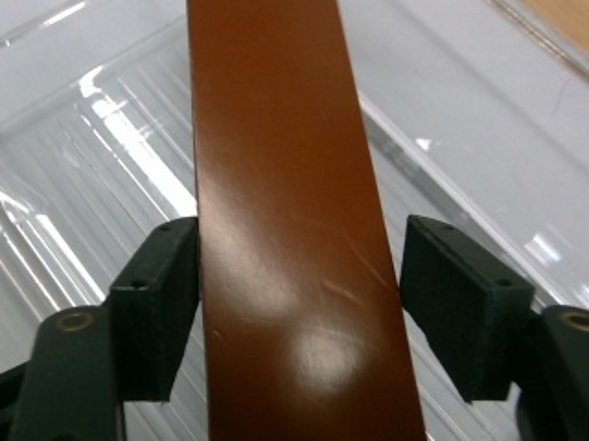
1. Estimate the distance from the camera to the box at (284,173).
9.5 cm
2. Estimate the distance from the camera to the spot at pixel (262,24).
12.5 cm
3. How far into the scene is the spot at pixel (80,182), counting from the camera?
15.6 cm
4. What depth would a depth sensor at the camera report for the spot at pixel (440,373)?
15.3 cm
5. Which is nearer to us in this shot, the spot at pixel (199,254) or the spot at pixel (0,85)?
The spot at pixel (199,254)
6. In this picture, how far from the camera is the spot at pixel (306,138)?
10.0 cm
